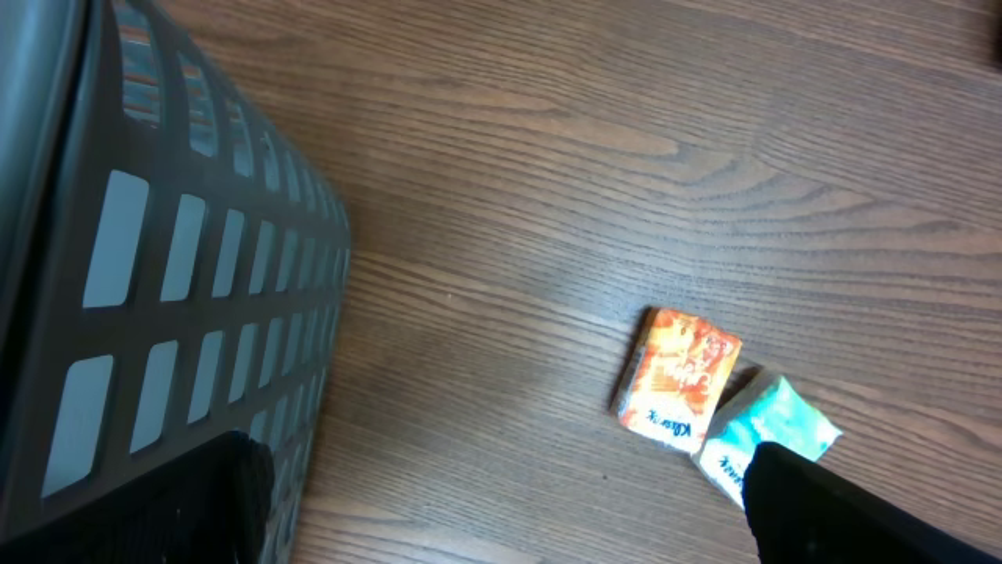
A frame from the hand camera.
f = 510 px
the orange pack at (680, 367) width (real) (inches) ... 2.2
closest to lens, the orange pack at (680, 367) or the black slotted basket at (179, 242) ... black slotted basket
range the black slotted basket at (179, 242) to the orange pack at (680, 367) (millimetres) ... 266
